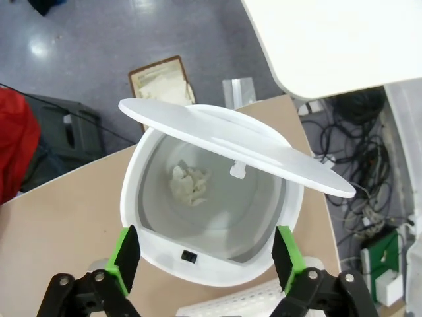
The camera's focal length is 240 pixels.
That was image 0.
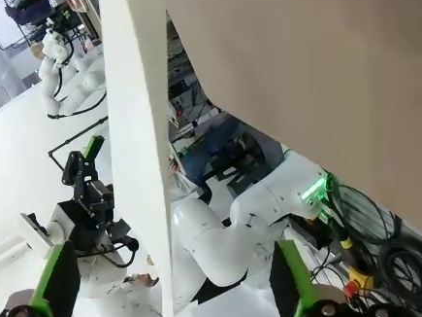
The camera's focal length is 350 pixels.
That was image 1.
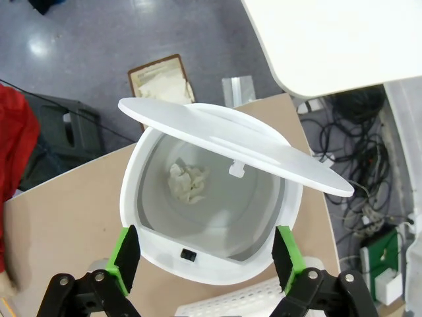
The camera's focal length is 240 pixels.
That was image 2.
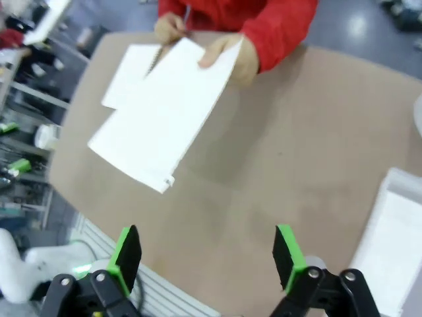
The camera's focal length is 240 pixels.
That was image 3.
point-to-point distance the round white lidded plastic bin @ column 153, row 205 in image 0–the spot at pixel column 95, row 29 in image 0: 144 cm
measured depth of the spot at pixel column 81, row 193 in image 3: 65 cm
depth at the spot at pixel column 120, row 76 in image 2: 117 cm
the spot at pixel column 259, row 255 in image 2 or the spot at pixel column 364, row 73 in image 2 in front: the spot at pixel column 259, row 255 in image 2
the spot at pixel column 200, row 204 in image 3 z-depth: 48 cm
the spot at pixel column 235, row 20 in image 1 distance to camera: 55 cm
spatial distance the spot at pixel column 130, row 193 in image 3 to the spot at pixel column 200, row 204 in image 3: 20 cm
